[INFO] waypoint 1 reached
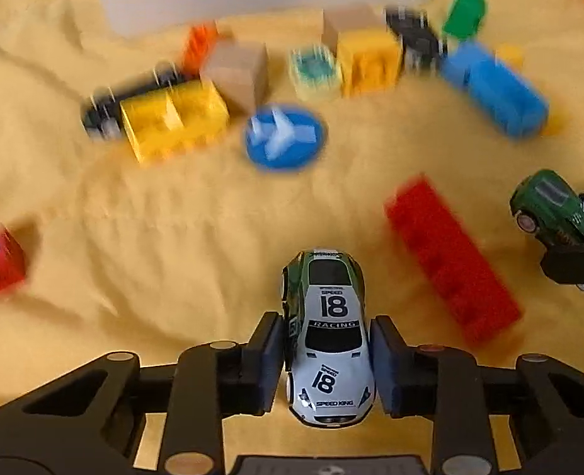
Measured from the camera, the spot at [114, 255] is 0.199 m away.
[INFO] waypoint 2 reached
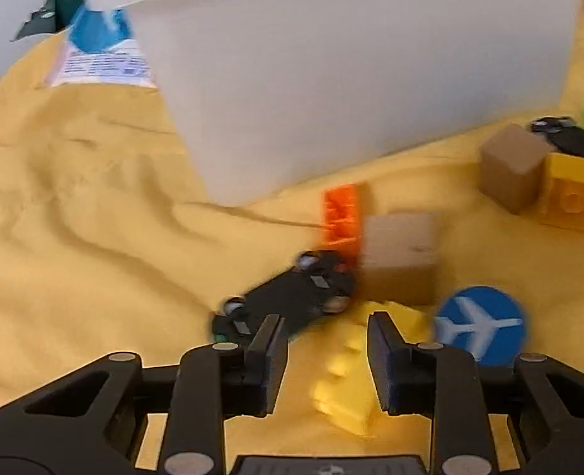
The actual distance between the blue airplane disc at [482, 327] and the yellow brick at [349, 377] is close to 0.058 m.
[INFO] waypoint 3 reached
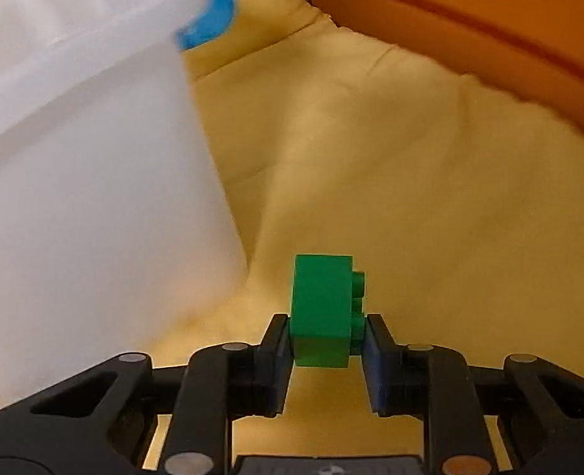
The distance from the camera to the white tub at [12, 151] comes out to 0.114 m.
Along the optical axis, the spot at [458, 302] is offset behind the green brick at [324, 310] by 0.045 m.
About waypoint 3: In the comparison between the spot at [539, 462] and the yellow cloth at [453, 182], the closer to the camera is the spot at [539, 462].
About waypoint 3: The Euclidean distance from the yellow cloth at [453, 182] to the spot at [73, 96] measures 0.182 m.
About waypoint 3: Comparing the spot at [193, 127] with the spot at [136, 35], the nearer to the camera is the spot at [136, 35].
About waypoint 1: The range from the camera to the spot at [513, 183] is 0.228 m.
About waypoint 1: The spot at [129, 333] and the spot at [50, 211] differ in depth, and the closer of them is the spot at [129, 333].
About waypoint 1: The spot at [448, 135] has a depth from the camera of 0.245 m.
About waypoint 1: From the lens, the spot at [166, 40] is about 0.281 m away.
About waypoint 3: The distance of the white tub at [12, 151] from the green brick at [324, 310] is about 0.105 m.
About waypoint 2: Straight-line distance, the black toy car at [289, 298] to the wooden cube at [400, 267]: 0.048 m.
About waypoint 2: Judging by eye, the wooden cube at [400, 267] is 0.183 m from the camera.
